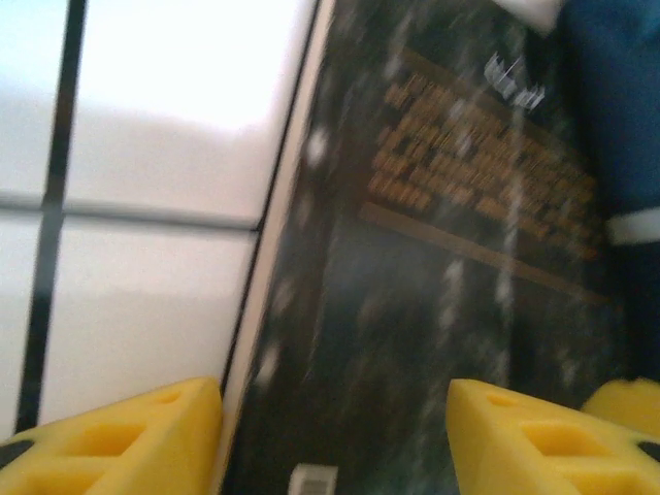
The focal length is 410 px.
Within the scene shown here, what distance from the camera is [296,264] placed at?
0.311ft

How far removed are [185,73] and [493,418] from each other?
0.358ft

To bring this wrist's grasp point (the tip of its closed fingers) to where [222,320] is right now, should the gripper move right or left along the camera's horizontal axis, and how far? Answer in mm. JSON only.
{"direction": "left", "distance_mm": 28}

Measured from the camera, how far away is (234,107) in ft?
0.372

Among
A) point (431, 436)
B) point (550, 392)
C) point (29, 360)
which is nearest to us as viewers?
point (29, 360)

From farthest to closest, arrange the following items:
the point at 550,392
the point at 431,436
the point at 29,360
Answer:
the point at 550,392 > the point at 431,436 > the point at 29,360

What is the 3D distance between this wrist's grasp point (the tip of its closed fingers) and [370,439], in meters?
0.015

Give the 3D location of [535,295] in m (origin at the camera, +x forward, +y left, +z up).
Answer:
(0.130, -0.066, -0.015)

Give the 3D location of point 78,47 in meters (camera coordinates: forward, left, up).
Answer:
(0.098, 0.061, 0.049)

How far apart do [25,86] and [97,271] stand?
45 millimetres

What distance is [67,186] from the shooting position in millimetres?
91

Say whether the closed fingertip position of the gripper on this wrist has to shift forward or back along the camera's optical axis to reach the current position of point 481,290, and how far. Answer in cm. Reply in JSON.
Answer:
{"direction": "forward", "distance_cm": 2.5}

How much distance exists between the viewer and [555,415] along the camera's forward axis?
0.072 meters

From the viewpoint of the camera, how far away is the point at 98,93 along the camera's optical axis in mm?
98

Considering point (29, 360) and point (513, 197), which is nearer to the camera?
point (29, 360)

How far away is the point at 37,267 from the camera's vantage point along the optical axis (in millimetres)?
86

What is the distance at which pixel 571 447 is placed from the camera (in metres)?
0.070

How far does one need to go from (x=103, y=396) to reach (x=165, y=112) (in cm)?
6.9

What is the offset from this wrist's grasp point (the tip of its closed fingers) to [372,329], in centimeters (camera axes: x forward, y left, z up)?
(0.7, -1.0, 1.5)

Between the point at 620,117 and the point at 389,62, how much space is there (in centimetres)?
9.1

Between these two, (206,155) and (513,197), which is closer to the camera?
(206,155)

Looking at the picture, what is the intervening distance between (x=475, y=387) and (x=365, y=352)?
0.027m

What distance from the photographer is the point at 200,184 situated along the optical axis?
105 mm

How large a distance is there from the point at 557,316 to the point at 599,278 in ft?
0.104

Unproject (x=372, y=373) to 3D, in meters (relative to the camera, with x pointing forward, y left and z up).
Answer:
(0.099, -0.011, -0.030)

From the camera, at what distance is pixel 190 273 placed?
100 mm

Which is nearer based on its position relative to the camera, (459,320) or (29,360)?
(29,360)
